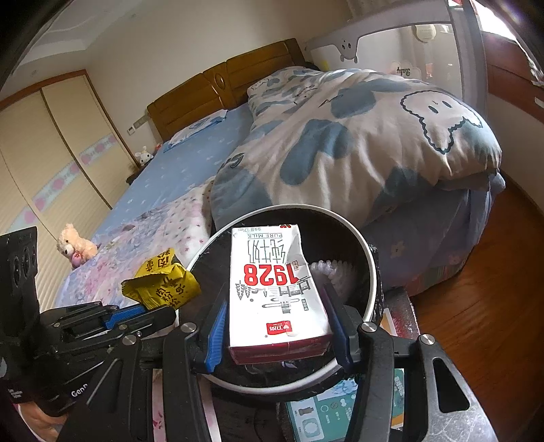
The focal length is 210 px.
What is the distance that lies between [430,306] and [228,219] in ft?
2.451

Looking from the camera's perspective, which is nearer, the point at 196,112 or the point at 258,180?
the point at 258,180

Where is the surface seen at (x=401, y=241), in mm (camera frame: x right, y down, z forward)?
(258, 18, 379)

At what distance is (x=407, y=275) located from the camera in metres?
0.439

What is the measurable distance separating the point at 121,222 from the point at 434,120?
1180 millimetres

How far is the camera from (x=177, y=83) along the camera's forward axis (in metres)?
1.654

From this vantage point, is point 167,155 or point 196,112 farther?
point 196,112

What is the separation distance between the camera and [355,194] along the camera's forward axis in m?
0.268

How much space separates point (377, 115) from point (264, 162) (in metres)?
0.208

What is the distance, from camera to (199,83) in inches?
65.50

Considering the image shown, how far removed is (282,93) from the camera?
105.9 cm

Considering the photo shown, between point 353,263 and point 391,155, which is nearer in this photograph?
point 353,263

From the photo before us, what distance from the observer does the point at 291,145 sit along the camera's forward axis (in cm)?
33.2

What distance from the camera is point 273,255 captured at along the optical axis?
0.122 m

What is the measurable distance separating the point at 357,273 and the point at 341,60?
1.451m

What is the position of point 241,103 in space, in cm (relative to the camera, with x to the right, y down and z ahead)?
(-36.6, -135.3, 186.6)

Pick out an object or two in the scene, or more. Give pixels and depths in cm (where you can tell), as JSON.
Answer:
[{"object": "bin", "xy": [368, 258], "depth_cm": 16.2}, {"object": "teal box", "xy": [339, 418]}, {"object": "wrapper", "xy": [163, 282], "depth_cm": 14.0}, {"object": "teddy bear", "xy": [73, 245]}]

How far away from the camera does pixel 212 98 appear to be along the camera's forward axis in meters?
1.798
